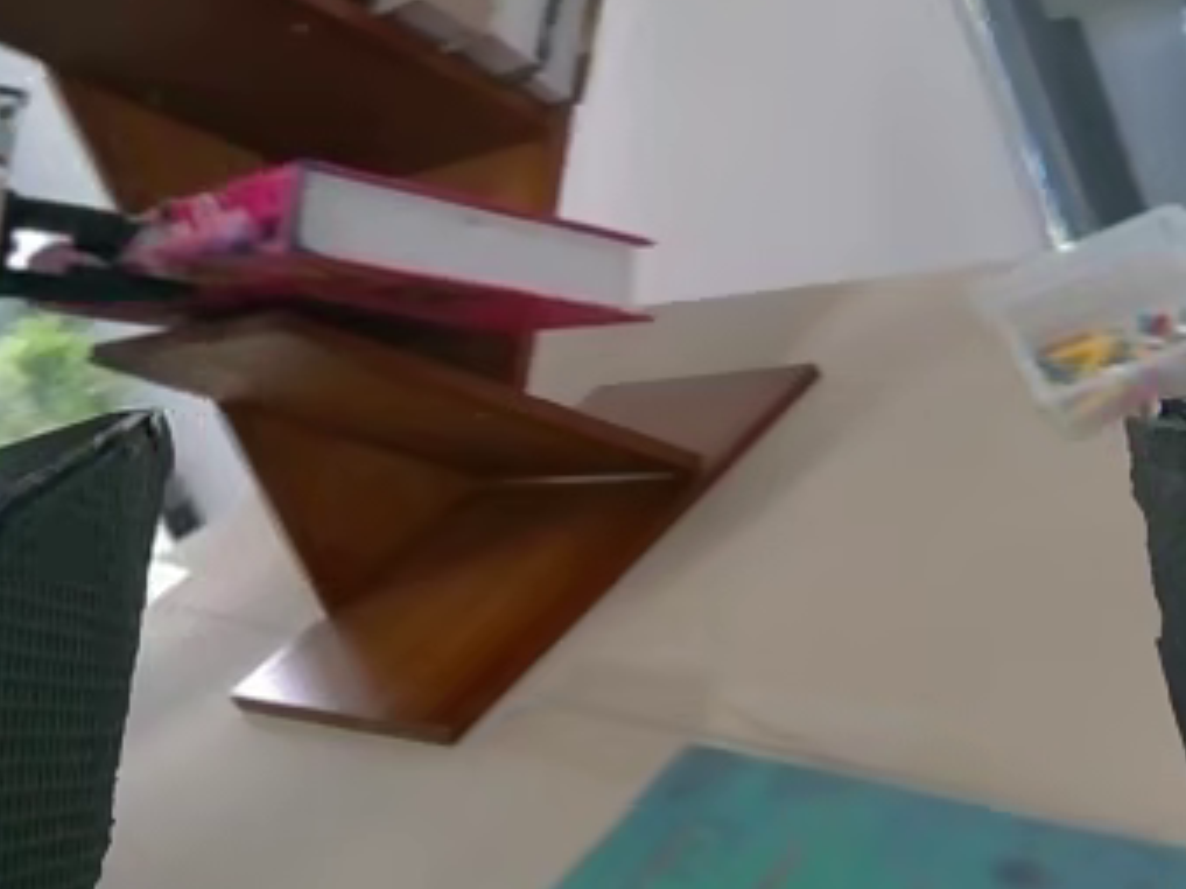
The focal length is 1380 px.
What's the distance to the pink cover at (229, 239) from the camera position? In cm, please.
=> Looks like 47.7 centimeters.
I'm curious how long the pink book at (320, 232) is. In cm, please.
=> Best guess, 19.0 centimeters.
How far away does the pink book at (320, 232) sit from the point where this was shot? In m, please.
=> It's about 0.455 meters away.
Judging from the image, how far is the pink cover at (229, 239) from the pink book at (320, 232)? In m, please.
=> Around 0.041 meters.
